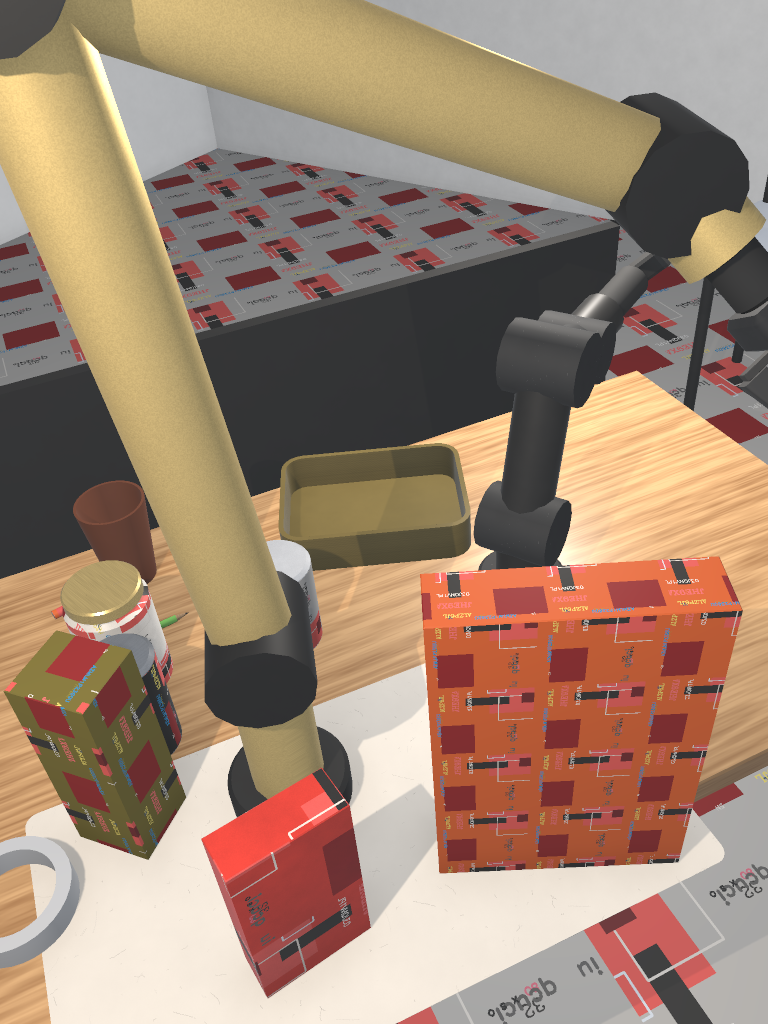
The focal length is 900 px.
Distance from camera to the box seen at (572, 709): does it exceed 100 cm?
No
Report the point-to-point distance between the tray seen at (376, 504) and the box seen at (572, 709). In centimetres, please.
55.1 cm
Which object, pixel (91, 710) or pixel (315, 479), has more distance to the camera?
Pixel (315, 479)
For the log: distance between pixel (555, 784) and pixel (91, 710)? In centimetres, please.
34.6 cm
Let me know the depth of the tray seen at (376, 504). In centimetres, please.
112.8 cm
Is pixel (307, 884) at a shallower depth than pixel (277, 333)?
Yes
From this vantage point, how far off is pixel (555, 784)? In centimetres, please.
67.0 cm
